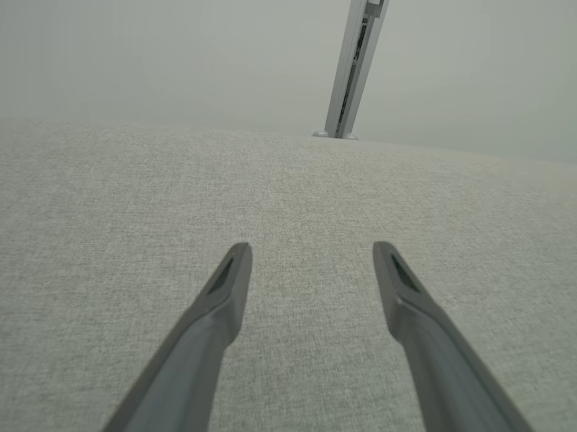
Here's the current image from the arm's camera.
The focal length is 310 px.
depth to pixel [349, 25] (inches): 21.3
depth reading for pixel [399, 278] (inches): 3.2
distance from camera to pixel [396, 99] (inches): 25.3
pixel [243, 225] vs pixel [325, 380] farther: pixel [243, 225]
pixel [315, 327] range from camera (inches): 5.6
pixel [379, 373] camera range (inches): 5.1
